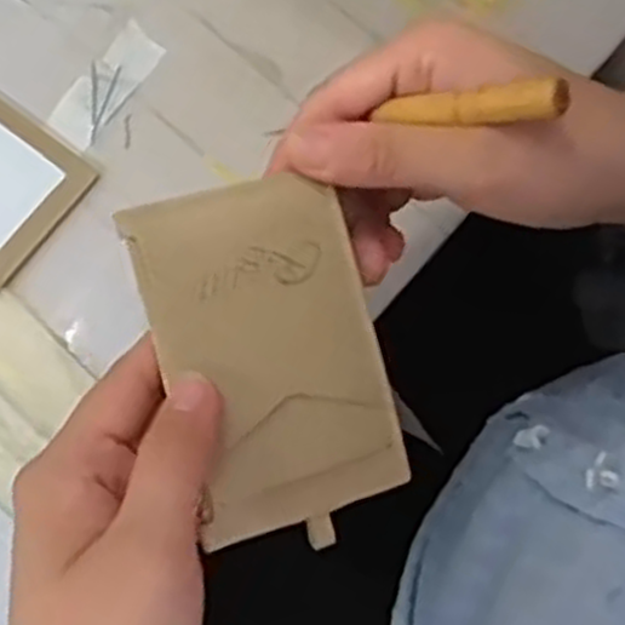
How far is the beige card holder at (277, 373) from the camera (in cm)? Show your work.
Endpoints: (221, 187), (319, 548)
Physical size ≈ 12.0 cm
Size in pixels = √((319 − 221)² + (548 − 187)²) = 374 px
Focal length ≈ 930 px
Depth = focal length × physical size ÷ size in pixels = 930 × 12.0 ÷ 374 = 29.8 cm
